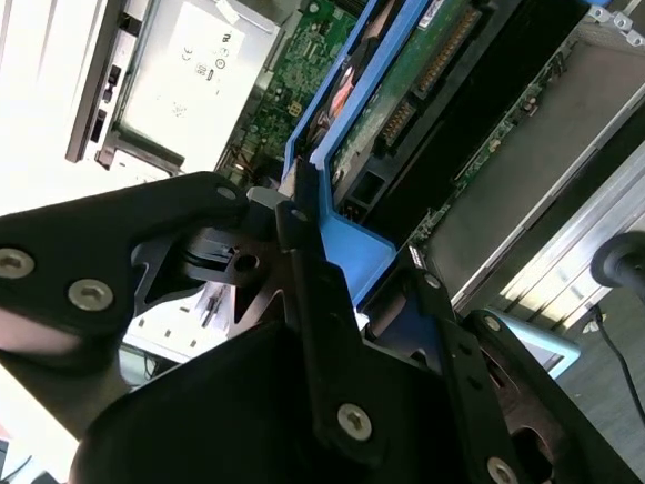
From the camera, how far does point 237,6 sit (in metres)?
0.28

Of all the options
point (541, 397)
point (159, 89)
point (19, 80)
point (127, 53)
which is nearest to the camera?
point (541, 397)

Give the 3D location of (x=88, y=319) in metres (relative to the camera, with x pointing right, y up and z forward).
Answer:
(-0.034, -0.011, 0.063)

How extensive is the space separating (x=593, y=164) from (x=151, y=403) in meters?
0.35

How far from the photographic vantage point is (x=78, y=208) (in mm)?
80

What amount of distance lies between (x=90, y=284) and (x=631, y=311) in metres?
2.01

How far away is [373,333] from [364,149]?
2.23 inches

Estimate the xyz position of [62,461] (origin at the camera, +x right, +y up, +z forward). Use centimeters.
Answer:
(-3.7, -3.1, 6.1)

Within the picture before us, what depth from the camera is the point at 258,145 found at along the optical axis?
47.1 centimetres

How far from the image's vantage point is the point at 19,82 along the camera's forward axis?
1.483ft

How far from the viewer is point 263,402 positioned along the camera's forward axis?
2.70 inches

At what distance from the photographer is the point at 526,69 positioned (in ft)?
0.39

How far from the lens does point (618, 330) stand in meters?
1.72

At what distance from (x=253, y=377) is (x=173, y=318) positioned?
58.8cm

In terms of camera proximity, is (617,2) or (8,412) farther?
(617,2)

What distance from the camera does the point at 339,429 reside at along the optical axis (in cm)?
6.3

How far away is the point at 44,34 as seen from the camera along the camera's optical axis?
0.43m

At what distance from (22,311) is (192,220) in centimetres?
4.0

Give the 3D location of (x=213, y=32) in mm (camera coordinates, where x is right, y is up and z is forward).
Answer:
(-72, 139, 288)

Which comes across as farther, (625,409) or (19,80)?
(625,409)

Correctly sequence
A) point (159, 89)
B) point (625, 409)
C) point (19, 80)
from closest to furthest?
point (159, 89), point (19, 80), point (625, 409)

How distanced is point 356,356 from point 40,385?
49mm

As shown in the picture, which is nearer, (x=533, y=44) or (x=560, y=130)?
(x=533, y=44)
